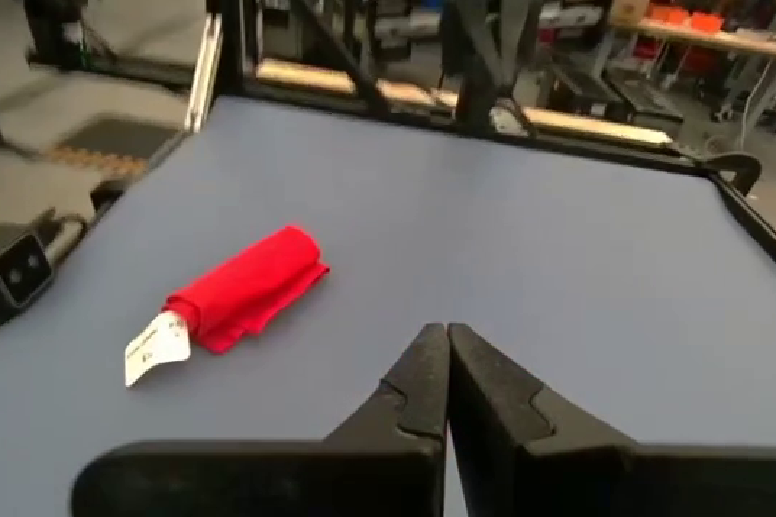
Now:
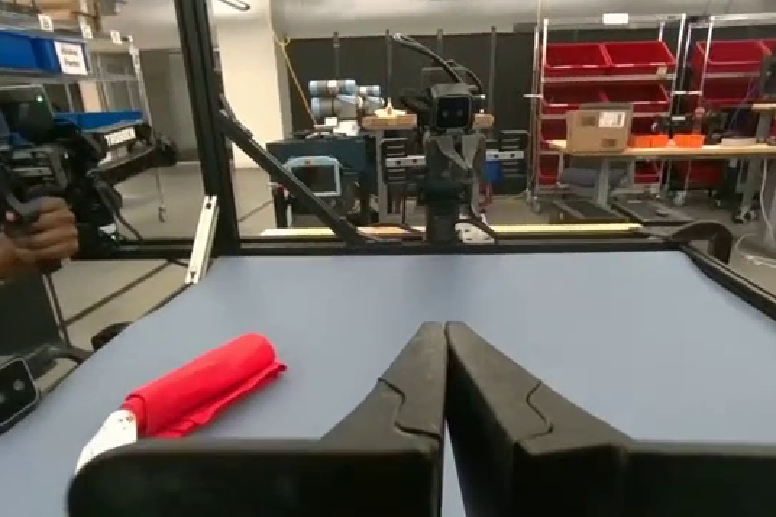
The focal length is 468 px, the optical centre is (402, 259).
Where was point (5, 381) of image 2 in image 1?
[18, 257]
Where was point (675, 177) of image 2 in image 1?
[670, 57]
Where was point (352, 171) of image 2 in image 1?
out of view
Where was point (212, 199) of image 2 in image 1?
[215, 21]
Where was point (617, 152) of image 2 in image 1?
[632, 23]
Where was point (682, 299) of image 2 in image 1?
[710, 240]
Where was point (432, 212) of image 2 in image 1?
[466, 87]
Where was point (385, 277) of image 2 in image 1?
[415, 160]
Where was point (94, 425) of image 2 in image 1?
[127, 315]
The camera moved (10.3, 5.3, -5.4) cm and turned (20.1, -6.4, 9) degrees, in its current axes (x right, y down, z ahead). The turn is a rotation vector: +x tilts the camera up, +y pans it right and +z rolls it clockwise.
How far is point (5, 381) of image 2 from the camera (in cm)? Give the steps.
Same point in image 1: (18, 257)
Lens distortion: small
Without the rotation = (18, 257) rotated by (-20.1, 6.4, -9) degrees = (89, 479)
Parallax in y = 479 - 381 = 98 px
Pixels from centre = 479 - 259 = 220 px
Depth = (focal length * move down - pixels from centre * move ahead) / parallax = (468 * 5.3 - 220 * (-5.4)) / 98 = (2480.4 - (-1188)) / 98 = 3668.4 / 98 = 37.4 cm
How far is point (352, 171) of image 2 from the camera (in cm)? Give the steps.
Same point in image 1: out of view, so can't triangulate
Depth by eye ≈ 235.5 cm
